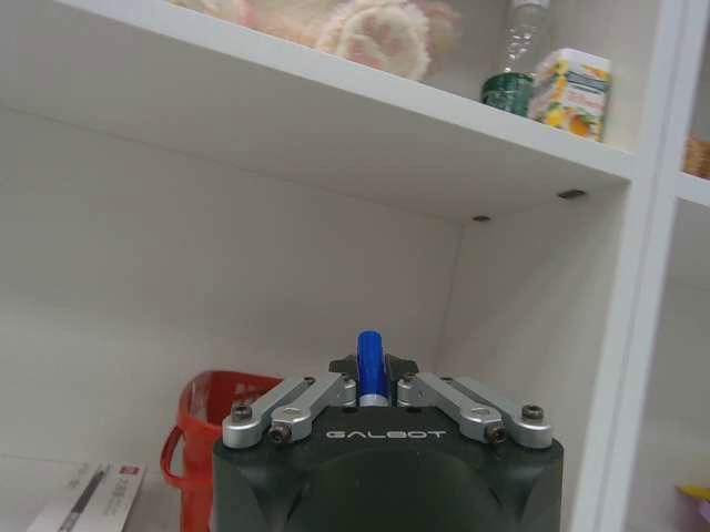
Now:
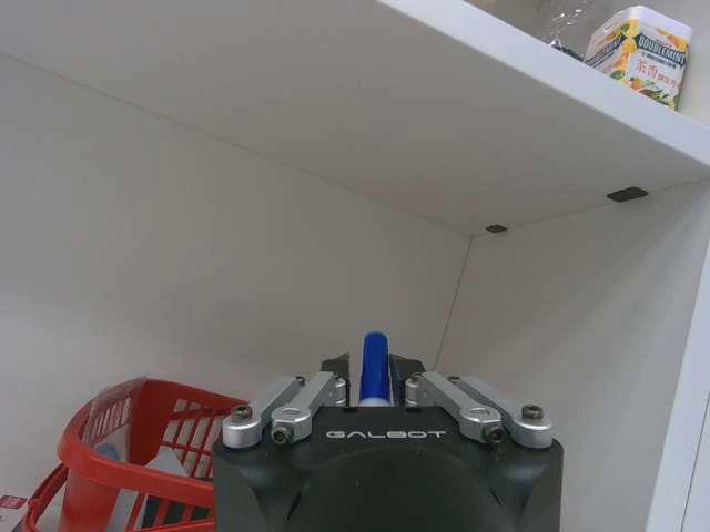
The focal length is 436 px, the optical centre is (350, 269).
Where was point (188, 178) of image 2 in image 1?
[222, 205]
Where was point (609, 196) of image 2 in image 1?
[559, 195]
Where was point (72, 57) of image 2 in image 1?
[126, 123]
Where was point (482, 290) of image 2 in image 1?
[473, 272]
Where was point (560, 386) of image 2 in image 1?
[532, 345]
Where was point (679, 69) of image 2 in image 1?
[602, 94]
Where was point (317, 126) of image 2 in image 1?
[326, 160]
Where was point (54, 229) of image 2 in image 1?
[124, 259]
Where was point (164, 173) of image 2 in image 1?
[203, 203]
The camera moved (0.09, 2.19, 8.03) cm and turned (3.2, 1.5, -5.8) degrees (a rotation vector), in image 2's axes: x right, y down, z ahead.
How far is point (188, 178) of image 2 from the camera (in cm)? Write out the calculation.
Match in image 1: (222, 205)
Lens distortion: small
Without the rotation = (222, 205) rotated by (-3.2, -1.5, 5.8) degrees = (216, 216)
Parallax in y = 216 - 178 = 38 px
Pixels from centre = 216 - 269 = -53 px
Depth = (focal length × move down - pixels from centre × move ahead) / parallax = (436 × 2.19 - (-53) × 8.03) / 38 = (954.84 - (-425.59)) / 38 = 1380.43 / 38 = 36.3 cm
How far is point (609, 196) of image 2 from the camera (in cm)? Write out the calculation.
Match in image 1: (559, 195)
Lens distortion: small
Without the rotation = (559, 195) rotated by (-3.2, -1.5, 5.8) degrees = (549, 241)
Parallax in x = 549 - 609 = -60 px
Pixels from centre = 549 - 350 = 199 px
Depth = (focal length × move right - pixels from centre × move ahead) / parallax = (436 × 0.09 - 199 × 8.03) / (-60) = (39.24 - 1597.97) / (-60) = -1558.73 / (-60) = 26.0 cm
